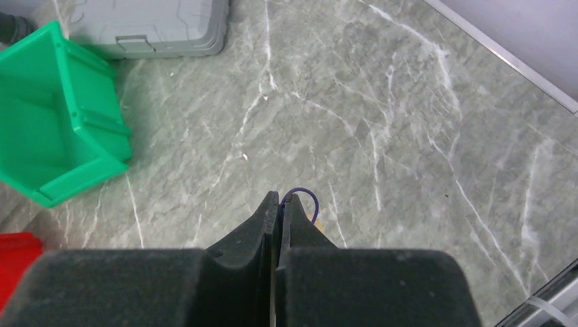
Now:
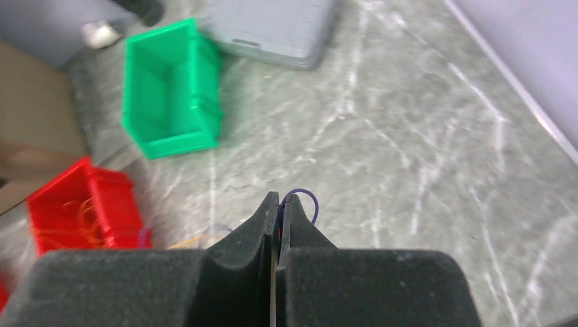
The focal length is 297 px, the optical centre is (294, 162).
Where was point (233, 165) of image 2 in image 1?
[156, 187]
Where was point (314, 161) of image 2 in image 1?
[246, 157]
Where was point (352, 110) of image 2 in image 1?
[276, 86]
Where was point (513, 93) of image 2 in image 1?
[447, 20]
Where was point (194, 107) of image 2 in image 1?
[78, 128]
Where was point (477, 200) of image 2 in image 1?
[440, 151]
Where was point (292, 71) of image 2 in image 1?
[197, 60]
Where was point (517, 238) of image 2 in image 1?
[495, 182]
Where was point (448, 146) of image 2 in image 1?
[392, 98]
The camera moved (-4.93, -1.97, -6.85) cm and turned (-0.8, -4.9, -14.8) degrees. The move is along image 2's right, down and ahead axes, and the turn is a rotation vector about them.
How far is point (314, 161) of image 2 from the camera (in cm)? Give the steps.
Same point in image 1: (246, 157)
Lens distortion: small
With the camera's turn undone = (246, 157) rotated by (0.8, 4.9, 14.8) degrees = (275, 144)
Shift in x = 275 - 314 = -39 px
Pixels from centre = 275 - 294 = -19 px
Depth = (focal length · move right - pixels from centre · move ahead) / shift = (297 · (-4.93) - (-19) · (-6.85)) / (-39) = (-1464.21 - 130.15) / (-39) = -1594.36 / (-39) = 40.9 cm
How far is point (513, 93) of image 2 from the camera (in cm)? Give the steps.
Same point in image 1: (447, 20)
Lens distortion: small
With the camera's turn undone = (447, 20) rotated by (0.8, 4.9, 14.8) degrees = (516, 57)
Shift in y = 57 - 93 = -36 px
Pixels from centre = 57 - 162 = -105 px
Depth = (focal length · move down - pixels from centre · move ahead) / shift = (297 · (-1.97) - (-105) · (-6.85)) / (-36) = (-585.09 - 719.25) / (-36) = -1304.34 / (-36) = 36.2 cm
